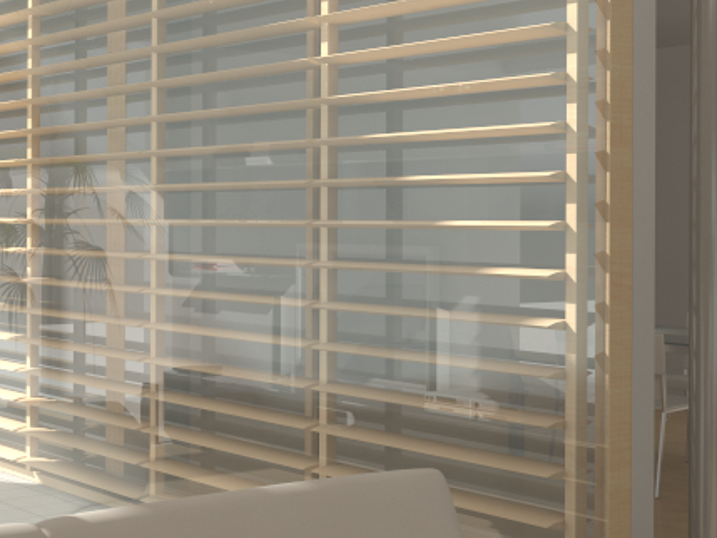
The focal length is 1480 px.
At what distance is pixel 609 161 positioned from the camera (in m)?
4.49

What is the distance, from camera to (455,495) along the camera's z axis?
4.18 meters

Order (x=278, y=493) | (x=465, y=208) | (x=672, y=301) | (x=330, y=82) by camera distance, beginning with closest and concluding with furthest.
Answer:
1. (x=278, y=493)
2. (x=330, y=82)
3. (x=465, y=208)
4. (x=672, y=301)

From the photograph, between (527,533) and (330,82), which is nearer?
(330,82)

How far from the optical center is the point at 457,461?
4.18 metres

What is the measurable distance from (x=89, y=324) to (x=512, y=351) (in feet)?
4.26

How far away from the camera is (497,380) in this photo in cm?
425

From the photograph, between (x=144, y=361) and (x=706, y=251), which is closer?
(x=144, y=361)

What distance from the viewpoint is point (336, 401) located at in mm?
3945

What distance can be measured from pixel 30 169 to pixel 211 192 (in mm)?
458

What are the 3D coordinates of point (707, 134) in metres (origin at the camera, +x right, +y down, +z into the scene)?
(1.12, -0.43, 4.68)

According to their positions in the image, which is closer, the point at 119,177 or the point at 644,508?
the point at 119,177

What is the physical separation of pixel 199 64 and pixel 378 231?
67 cm

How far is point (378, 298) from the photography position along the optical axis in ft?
13.2

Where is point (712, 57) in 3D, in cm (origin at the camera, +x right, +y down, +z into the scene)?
(114, -68, 467)

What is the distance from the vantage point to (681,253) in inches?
435

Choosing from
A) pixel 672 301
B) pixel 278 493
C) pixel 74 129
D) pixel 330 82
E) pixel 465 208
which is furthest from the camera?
pixel 672 301

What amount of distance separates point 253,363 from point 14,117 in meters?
0.85

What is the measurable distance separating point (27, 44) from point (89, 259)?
1.68 ft

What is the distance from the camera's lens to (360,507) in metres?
2.99

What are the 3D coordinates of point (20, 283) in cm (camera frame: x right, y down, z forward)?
(-75, 3, 345)

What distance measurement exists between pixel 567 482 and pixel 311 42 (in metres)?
1.54

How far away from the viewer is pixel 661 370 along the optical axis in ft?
23.7
